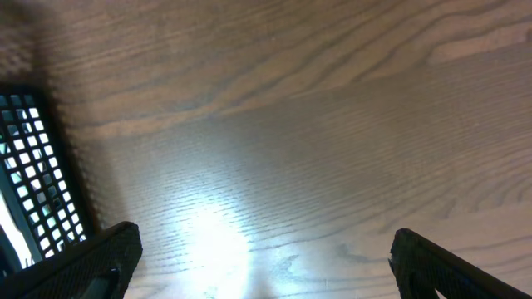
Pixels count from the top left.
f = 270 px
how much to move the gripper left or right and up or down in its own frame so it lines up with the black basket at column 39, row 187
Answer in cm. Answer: left 19.7 centimetres, down 5.7 centimetres
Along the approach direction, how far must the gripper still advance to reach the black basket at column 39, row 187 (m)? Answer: about 0.126 metres
